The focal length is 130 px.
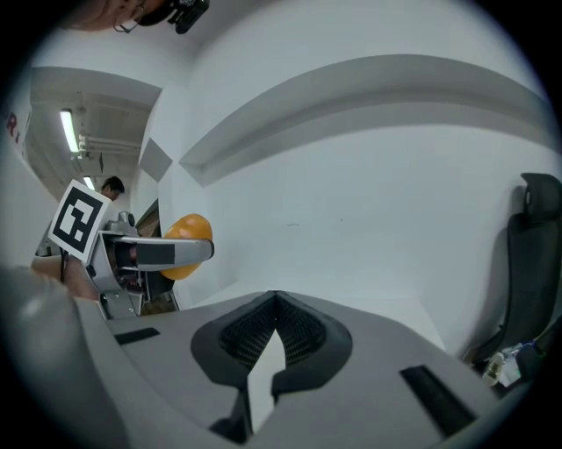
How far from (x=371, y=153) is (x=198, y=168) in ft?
2.969

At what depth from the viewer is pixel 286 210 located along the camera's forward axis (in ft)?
1.608

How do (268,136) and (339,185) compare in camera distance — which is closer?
(339,185)

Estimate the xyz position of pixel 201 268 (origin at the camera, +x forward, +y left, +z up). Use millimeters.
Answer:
(710, 480, -272)

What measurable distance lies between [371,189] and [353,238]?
0.537ft

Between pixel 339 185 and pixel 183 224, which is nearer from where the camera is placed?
pixel 183 224

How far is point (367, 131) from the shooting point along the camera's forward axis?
0.333 metres

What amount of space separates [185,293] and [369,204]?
101.7 cm

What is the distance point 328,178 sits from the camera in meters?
0.410

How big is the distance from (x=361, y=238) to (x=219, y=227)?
0.663 metres

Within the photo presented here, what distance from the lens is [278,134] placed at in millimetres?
478

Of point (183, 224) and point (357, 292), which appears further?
point (357, 292)

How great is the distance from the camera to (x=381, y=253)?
0.351m

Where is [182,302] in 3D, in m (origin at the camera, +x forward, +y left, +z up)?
(0.726, 0.696, -0.559)

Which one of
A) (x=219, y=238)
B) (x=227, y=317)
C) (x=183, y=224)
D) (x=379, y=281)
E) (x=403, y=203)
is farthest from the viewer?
(x=219, y=238)

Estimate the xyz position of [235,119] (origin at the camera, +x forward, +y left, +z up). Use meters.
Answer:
(0.428, 0.178, 0.411)

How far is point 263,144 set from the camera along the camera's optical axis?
0.514m

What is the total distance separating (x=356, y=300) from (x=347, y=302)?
35 mm

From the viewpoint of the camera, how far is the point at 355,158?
1.196 ft

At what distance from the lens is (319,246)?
1.457 feet

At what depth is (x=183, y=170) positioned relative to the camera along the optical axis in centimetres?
65.8

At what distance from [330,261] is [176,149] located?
99.4 cm

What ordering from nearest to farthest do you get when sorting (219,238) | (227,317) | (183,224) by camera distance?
(227,317)
(183,224)
(219,238)
